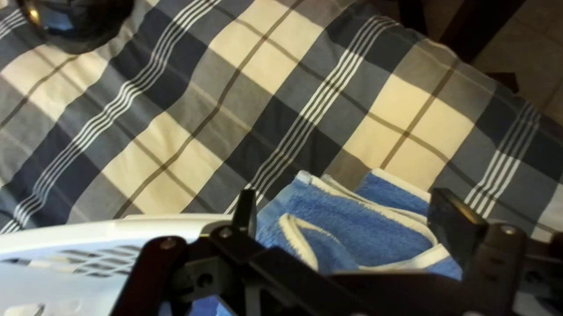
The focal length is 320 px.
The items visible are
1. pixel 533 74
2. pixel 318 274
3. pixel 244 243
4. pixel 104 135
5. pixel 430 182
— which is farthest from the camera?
pixel 533 74

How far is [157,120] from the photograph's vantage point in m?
0.590

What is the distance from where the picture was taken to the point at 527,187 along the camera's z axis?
19.73 inches

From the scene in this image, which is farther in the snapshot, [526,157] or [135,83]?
[135,83]

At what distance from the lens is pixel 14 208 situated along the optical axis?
599mm

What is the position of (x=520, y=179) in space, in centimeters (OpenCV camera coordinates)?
(37.0, 3.1, 50.5)

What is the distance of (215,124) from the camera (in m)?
0.570

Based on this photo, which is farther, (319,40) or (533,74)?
(533,74)

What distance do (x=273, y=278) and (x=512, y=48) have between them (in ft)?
4.853

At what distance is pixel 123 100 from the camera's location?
61.8cm

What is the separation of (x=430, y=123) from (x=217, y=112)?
1.185 ft

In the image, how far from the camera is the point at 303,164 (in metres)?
0.534

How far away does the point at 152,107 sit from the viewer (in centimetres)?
60.3

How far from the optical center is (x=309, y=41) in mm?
579

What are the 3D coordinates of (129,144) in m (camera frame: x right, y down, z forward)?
(-0.279, -0.029, 0.586)

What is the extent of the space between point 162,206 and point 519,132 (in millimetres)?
608

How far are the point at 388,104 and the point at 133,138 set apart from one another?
458mm

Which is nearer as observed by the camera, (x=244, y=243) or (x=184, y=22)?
(x=244, y=243)

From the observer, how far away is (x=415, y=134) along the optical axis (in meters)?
0.525

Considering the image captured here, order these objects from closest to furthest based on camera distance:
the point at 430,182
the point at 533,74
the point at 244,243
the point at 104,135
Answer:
the point at 244,243
the point at 430,182
the point at 104,135
the point at 533,74

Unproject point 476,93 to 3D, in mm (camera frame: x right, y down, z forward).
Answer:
(319, -111, 535)

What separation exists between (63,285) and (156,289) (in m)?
0.484

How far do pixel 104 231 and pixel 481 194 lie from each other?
520 millimetres
